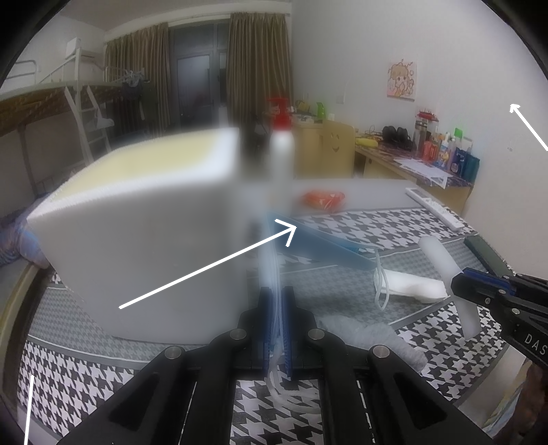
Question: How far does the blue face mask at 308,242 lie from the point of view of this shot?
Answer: 14.3 centimetres

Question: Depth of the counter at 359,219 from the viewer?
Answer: 35.7 centimetres

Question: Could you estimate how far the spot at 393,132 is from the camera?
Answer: 103.5 centimetres

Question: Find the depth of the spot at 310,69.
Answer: 216.0 centimetres

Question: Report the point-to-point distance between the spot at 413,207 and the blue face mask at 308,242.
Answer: 40.0 centimetres

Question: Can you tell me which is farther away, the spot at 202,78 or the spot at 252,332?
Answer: The spot at 202,78

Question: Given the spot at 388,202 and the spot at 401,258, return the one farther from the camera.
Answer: The spot at 388,202

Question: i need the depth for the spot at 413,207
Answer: 40.8 centimetres

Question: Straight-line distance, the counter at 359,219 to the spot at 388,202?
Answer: 12.7 centimetres

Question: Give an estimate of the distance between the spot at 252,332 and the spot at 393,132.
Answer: 139.0 centimetres

